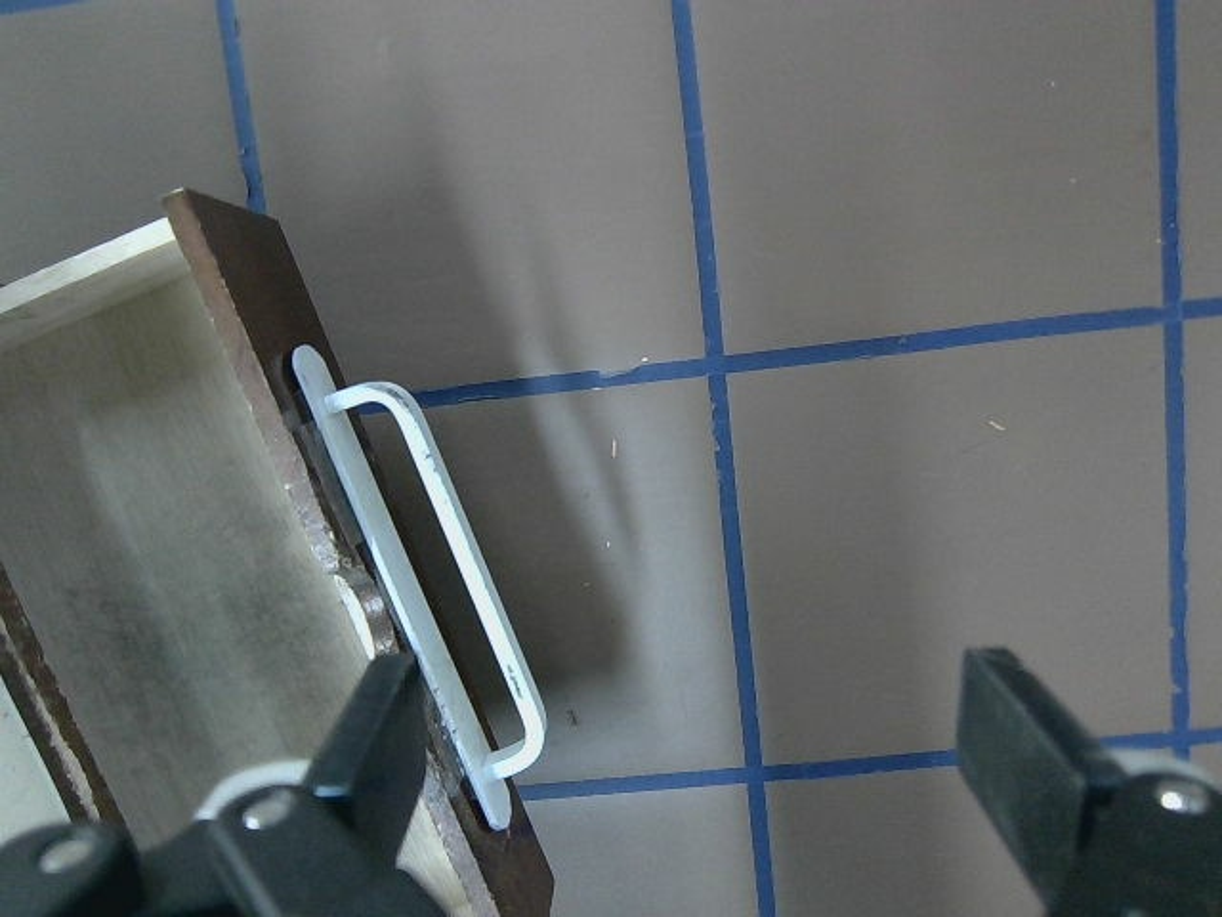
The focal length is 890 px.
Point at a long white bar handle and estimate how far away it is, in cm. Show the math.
Position in the image: (485, 765)
Edges: (355, 384), (517, 772)
Size in pixels = √((517 − 355)² + (772 − 384)²) = 420 px
Physical size ≈ 16.8 cm
Distance from the camera = focal length × physical size / size in pixels = 890 × 16.8 / 420 = 35.6 cm
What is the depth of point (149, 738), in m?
0.40
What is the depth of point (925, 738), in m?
0.51
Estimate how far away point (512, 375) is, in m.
0.49
